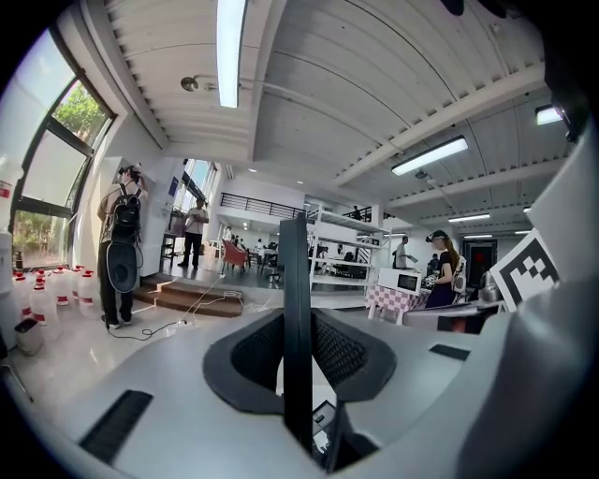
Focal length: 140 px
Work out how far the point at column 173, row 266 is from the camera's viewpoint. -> 2.64 metres
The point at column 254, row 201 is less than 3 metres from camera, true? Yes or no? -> No
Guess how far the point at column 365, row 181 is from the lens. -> 2.83 metres
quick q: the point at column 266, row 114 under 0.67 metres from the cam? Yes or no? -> No
